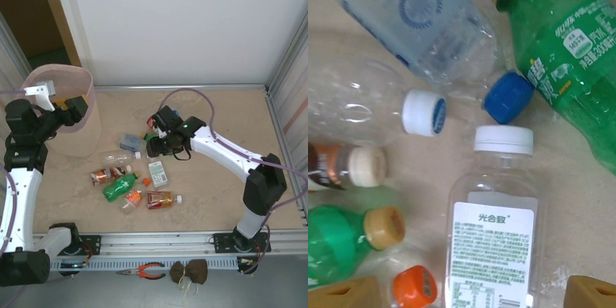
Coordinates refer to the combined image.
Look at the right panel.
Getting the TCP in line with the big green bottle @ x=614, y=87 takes 2.9 in right and 1.7 in up.
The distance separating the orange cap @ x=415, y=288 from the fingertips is 5.2 in.
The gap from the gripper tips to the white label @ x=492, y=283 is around 4.5 in.
